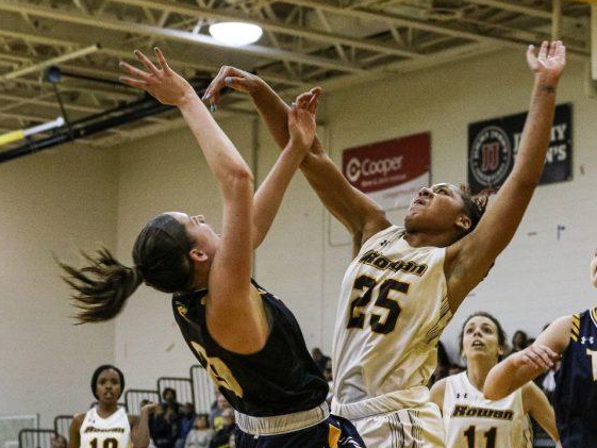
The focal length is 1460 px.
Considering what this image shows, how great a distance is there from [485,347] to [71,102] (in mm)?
20420

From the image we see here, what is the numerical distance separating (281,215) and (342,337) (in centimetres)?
2070

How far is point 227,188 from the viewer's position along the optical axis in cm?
423

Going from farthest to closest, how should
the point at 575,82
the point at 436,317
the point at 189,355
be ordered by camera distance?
the point at 189,355 > the point at 575,82 > the point at 436,317

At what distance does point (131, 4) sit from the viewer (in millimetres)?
20802

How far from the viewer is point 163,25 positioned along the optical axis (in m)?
21.8

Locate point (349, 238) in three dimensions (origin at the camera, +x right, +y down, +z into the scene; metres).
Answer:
(0.85, 0.25, 24.21)

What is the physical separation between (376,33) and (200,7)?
3624 millimetres

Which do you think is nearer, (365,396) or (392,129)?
(365,396)

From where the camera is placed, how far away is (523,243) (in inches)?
843

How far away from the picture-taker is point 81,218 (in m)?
29.8

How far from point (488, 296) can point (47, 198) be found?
1117 cm

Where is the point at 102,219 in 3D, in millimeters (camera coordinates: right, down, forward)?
(-4005, -84, 30028)

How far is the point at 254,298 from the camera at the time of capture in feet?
14.1

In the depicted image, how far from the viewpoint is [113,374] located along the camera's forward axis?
9868mm

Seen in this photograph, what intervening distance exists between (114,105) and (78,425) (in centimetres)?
1707

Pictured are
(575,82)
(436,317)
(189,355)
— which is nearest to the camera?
(436,317)

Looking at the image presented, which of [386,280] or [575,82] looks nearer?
[386,280]

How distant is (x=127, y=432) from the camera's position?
996 cm

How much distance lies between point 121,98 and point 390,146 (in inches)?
208

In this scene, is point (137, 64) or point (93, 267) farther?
point (137, 64)

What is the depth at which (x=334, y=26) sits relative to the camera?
22323 millimetres

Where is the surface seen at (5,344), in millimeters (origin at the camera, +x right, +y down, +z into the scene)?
(-5753, 2367, 28827)
